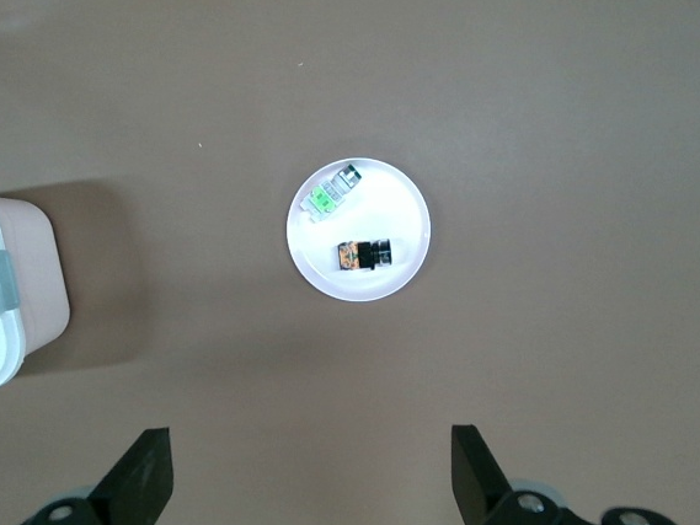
Operator: Depth reading at the point at (308,226)?
Robot: Around 629 millimetres
Operator: For this image, determine the depth of the point at (618,481).
Robot: Around 660 millimetres
Operator: Distance between the point at (618,481) and the point at (573,353) please
Robot: Around 196 millimetres
Operator: What is the distance between the camera and the point at (682,21)?
Robot: Around 588 millimetres
Operator: How far away from the viewer does the point at (342,480) sit?
Robot: Around 673 millimetres
Operator: If I drew a straight line from the point at (630,116) to the point at (300,369), how long would it be?
Robot: Around 541 millimetres
Operator: Between the point at (682,21) and the point at (308,226), how far is it?
Robot: Around 529 millimetres
Operator: is the point at (300,369) closer than 360 millimetres to the camera
Robot: No
